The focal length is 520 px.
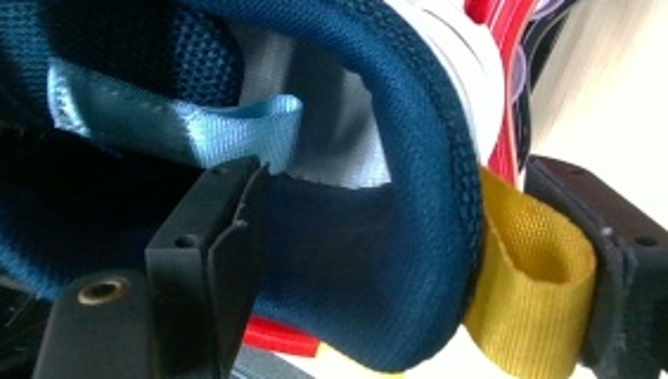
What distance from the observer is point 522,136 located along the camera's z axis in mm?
362

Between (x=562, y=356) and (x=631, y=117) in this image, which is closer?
(x=562, y=356)

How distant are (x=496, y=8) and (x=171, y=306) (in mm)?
137

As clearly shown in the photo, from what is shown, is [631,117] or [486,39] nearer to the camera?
[486,39]

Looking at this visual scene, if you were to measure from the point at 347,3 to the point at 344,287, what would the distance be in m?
0.054

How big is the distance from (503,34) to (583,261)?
10.8 centimetres

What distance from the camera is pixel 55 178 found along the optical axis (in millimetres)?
94

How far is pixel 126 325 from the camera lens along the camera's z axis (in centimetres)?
6.3

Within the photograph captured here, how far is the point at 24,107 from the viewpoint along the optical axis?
0.099 metres

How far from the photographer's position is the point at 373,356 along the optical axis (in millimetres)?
98

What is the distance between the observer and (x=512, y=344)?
0.252 ft

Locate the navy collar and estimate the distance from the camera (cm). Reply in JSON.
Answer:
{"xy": [197, 20], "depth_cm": 10.0}

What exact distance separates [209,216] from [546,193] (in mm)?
59

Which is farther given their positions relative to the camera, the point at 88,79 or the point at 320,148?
the point at 320,148

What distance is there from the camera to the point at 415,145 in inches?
3.55

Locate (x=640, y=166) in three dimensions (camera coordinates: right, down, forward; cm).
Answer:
(26.4, -2.0, 43.5)

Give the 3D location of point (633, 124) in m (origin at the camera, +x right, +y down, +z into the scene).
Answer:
(0.256, -0.056, 0.429)

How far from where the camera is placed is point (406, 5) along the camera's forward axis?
136 millimetres
